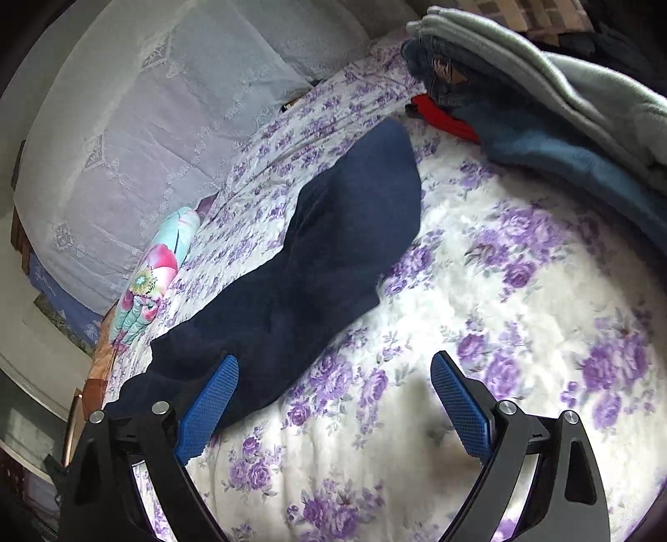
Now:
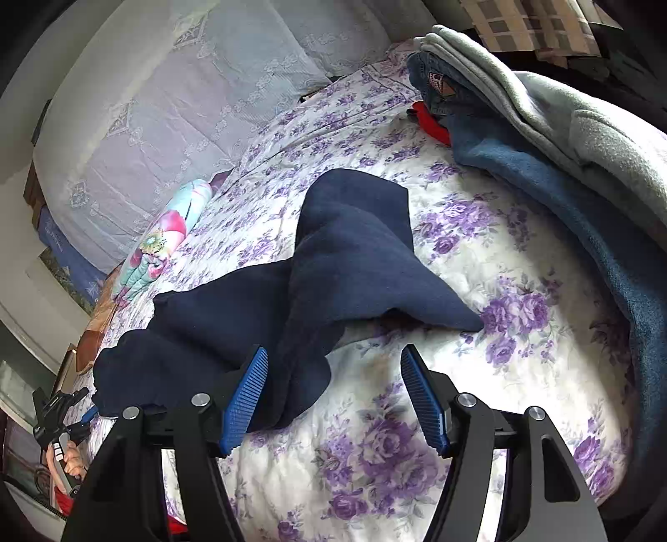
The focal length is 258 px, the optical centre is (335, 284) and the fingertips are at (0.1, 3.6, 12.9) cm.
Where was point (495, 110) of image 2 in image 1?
[529, 97]
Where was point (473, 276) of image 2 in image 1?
[565, 319]
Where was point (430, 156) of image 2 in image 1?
[453, 155]
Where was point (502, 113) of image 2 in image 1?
[540, 101]
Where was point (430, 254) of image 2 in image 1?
[502, 288]
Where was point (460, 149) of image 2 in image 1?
[495, 145]
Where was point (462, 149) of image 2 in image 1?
[500, 145]
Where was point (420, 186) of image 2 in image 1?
[457, 195]
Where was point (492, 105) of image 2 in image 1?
[525, 92]
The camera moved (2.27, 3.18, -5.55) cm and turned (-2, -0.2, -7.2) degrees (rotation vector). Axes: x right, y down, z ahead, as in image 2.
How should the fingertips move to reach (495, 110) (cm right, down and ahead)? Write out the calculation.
Match in image 1: (529, 97)
Lens distortion: too large to triangulate
Estimated depth ~ 17.0 cm
Right of the camera ~ 15.7 cm
Down from the camera ~ -17.0 cm
From the fingertips = (right, down, depth) - fingertips = (15.7, -17.0, 17.0) - (0.1, 3.6, 12.9) = (15.6, -20.6, 4.1) cm
Is that point where the fingertips would close? no
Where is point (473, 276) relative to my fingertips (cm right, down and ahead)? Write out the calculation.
Match in image 1: (565, 319)
Lens distortion: too large to triangulate
Estimated depth ~ 14.0 cm
Right of the camera ~ 8.4 cm
Down from the camera ~ -0.5 cm
From the fingertips = (right, down, depth) - fingertips = (8.4, -0.5, 14.0) - (0.1, 3.6, 12.9) = (8.3, -4.1, 1.1) cm
Is that point where the fingertips would close? no
